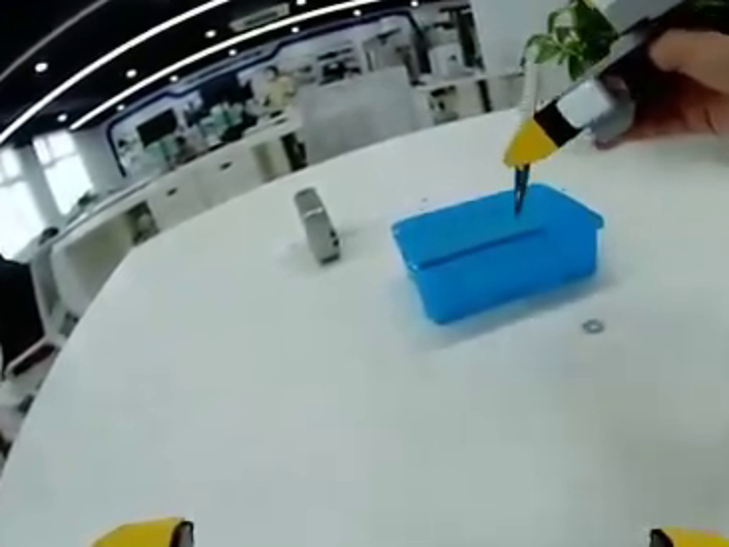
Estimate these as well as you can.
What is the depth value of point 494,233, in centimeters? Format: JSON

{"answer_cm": 42.3}

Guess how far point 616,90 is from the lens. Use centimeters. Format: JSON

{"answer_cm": 19.4}

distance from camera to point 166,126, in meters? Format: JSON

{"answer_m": 4.504}

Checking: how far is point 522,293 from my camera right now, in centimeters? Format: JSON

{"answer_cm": 33.1}

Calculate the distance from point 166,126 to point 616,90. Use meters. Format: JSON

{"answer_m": 5.297}

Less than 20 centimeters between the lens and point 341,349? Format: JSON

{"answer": false}

